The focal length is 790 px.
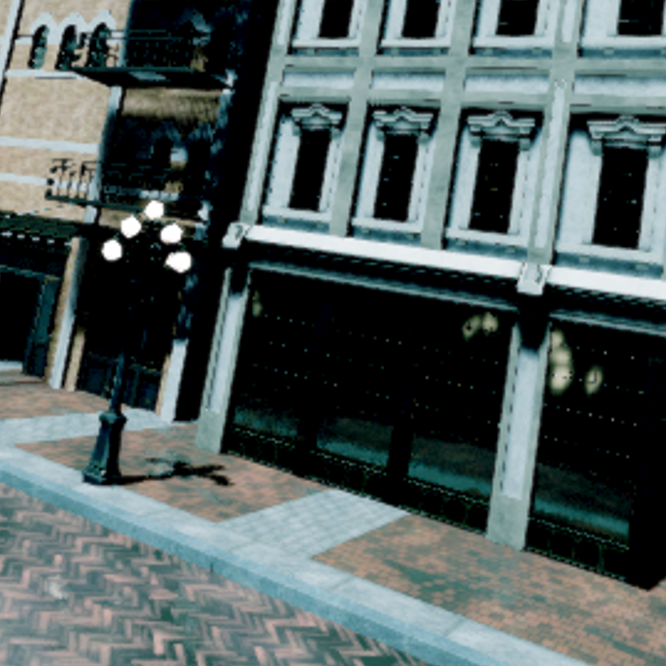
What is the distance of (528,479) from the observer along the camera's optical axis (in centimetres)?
1128

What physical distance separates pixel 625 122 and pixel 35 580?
8.92 metres

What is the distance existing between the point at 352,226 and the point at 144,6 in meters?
7.83

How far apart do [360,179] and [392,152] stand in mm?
700

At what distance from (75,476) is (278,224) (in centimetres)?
505

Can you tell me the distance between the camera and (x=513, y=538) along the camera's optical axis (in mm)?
11373

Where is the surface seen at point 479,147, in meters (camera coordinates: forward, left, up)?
(11.70, -2.22, 2.85)

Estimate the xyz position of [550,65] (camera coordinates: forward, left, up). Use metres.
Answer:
(11.02, -3.18, 3.91)

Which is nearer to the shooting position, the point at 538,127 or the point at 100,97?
the point at 538,127

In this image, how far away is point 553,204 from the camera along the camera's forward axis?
11.0 meters

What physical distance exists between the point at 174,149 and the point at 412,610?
10.3 meters

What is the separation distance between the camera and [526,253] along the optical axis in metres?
11.4

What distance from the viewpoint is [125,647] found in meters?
7.12

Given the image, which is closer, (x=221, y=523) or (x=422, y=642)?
(x=422, y=642)

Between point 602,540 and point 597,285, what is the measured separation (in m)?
3.19

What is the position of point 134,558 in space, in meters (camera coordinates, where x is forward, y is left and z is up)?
(9.01, 2.09, -2.24)

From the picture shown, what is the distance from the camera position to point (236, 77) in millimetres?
14836

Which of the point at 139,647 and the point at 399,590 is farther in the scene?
the point at 399,590

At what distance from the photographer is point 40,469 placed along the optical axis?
11.0m

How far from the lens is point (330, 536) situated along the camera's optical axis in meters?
10.4

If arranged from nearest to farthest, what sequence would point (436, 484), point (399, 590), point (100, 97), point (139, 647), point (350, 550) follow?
1. point (139, 647)
2. point (399, 590)
3. point (350, 550)
4. point (436, 484)
5. point (100, 97)

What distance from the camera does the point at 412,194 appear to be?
12.2 meters

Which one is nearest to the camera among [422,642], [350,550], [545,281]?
[422,642]
